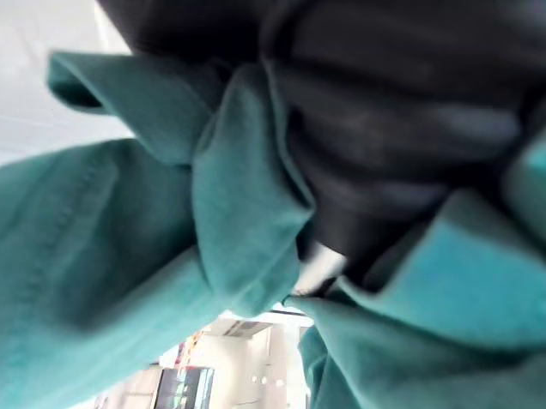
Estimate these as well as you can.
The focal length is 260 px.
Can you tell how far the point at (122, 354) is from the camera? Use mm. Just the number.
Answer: 77
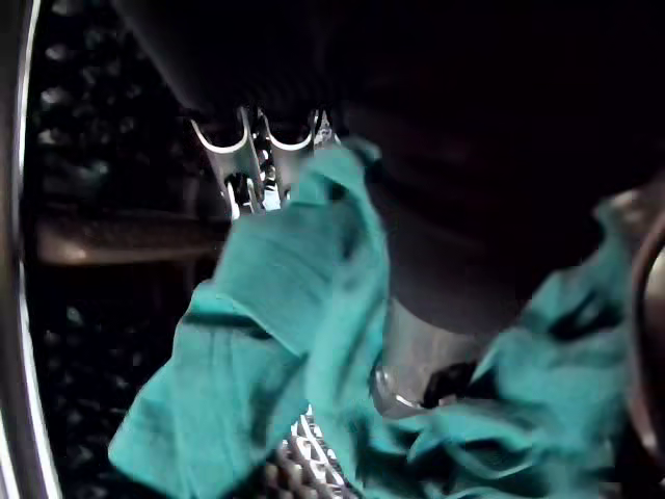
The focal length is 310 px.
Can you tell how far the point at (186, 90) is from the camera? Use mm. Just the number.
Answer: 63
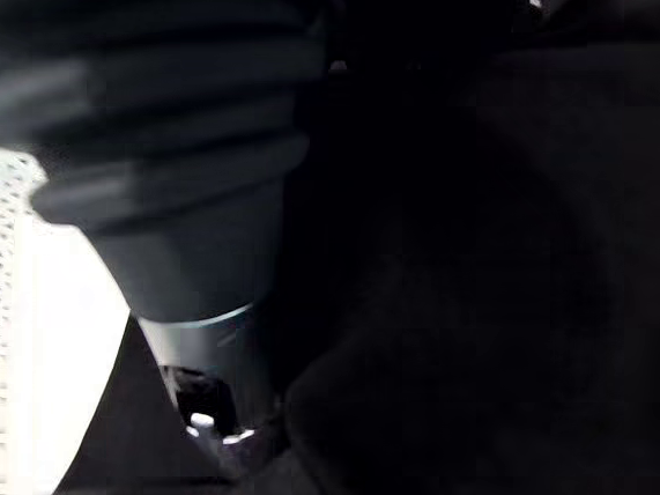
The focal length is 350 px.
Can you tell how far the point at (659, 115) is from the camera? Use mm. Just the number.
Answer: 88
